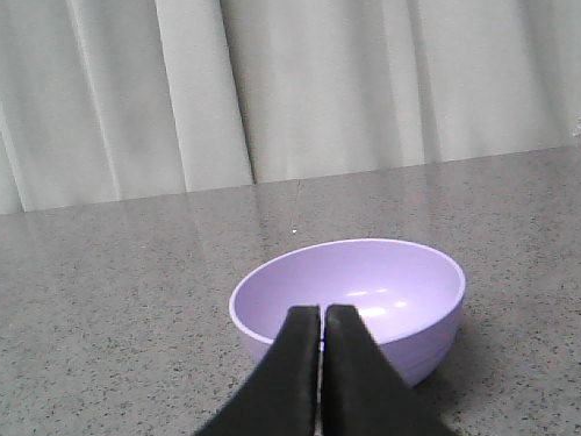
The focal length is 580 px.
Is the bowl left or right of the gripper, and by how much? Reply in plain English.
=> The lateral shift required before the jaws line up with the bowl is 5.5 centimetres right.
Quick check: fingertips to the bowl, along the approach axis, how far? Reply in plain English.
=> Only counting the approach direction, the bowl is forward of the fingertip plane by 22.4 centimetres.
